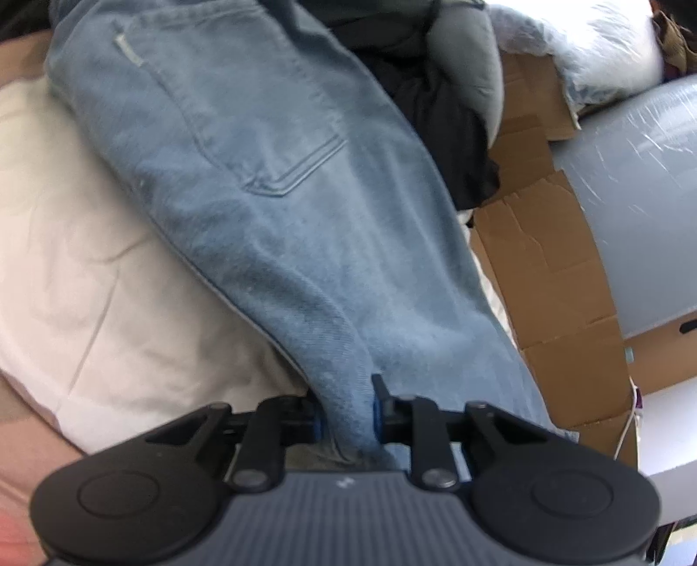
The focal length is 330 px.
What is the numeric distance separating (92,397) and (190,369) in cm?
5.2

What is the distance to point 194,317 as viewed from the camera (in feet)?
0.488

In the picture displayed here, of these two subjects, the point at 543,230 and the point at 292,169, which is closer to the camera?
the point at 292,169

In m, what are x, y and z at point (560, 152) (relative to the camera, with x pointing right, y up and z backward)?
(0.433, 0.308, -0.491)

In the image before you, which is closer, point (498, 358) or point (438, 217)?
point (438, 217)

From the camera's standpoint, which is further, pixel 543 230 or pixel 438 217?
pixel 543 230

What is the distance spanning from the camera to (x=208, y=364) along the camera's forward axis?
149mm

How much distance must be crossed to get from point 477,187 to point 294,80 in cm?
24.7

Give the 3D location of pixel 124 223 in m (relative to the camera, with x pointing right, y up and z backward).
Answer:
(-0.111, 0.042, -0.133)

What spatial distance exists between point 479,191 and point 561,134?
32.2 centimetres

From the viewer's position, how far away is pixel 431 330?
0.903 feet

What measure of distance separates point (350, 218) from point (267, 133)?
0.083 metres

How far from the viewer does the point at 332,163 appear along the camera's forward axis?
22.1cm

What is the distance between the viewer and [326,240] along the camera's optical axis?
0.202 metres

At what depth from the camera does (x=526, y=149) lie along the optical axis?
50.6 centimetres

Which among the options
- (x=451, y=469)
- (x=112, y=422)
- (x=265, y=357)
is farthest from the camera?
(x=265, y=357)

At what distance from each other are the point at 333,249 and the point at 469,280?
0.696ft

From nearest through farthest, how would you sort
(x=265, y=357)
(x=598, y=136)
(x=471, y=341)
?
(x=265, y=357) → (x=471, y=341) → (x=598, y=136)

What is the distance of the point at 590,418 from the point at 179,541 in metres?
0.735

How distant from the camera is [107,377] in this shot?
113 mm

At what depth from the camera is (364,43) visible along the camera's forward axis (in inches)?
10.34

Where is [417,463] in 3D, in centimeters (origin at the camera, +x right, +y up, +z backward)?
(1.7, -3.7, -6.9)

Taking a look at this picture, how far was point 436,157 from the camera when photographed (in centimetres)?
31.1
